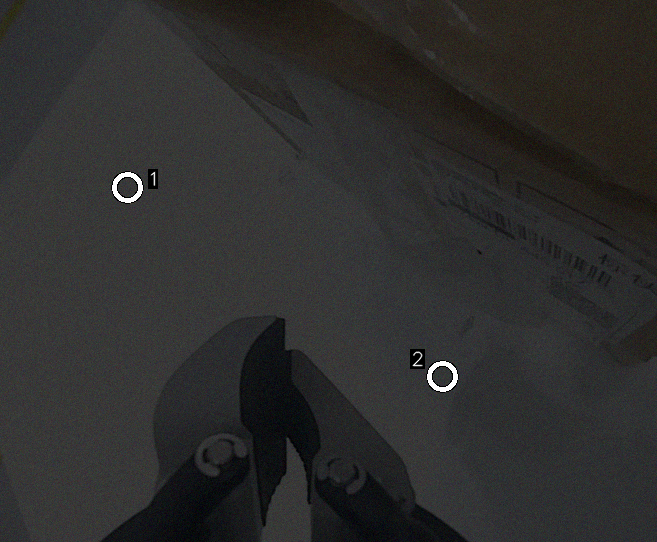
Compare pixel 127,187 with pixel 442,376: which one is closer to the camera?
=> pixel 442,376
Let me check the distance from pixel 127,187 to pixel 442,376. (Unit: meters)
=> 0.317
